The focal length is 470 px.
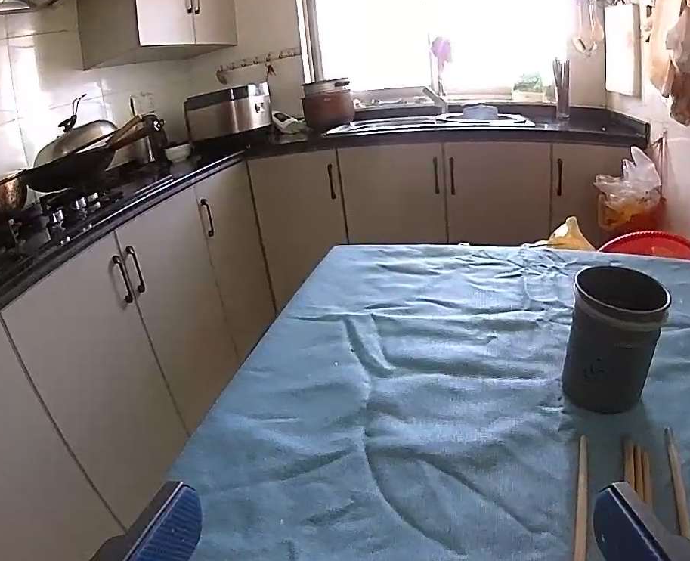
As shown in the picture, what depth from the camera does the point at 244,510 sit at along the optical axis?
0.953ft

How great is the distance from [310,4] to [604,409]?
7.274 feet

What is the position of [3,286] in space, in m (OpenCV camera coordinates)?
(-0.679, -0.018, 0.740)

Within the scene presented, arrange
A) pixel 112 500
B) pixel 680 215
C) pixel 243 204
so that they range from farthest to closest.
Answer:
pixel 243 204
pixel 680 215
pixel 112 500

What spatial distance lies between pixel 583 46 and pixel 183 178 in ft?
5.243

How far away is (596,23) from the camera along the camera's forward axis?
147.7 cm

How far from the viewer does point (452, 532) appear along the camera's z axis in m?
0.256

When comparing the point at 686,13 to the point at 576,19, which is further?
the point at 576,19

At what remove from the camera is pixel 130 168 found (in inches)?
68.65

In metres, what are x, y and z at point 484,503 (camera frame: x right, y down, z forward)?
(0.091, 0.147, 0.273)

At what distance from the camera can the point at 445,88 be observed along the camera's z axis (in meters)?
1.922

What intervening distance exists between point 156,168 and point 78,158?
0.500 m

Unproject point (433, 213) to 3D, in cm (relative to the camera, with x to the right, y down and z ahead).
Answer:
(30.7, -24.0, 161.6)

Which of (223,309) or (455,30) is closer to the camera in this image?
(223,309)

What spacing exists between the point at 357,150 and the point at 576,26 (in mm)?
1105

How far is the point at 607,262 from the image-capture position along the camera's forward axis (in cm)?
58.7

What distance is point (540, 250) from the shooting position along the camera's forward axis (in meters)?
0.639

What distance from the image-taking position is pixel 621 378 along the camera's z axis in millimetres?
312

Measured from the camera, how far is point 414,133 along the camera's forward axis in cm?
151.4

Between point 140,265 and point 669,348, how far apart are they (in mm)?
1166

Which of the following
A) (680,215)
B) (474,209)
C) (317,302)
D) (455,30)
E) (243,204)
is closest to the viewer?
(317,302)

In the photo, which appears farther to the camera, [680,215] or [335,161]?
[335,161]

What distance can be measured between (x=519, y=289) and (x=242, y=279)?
4.306ft
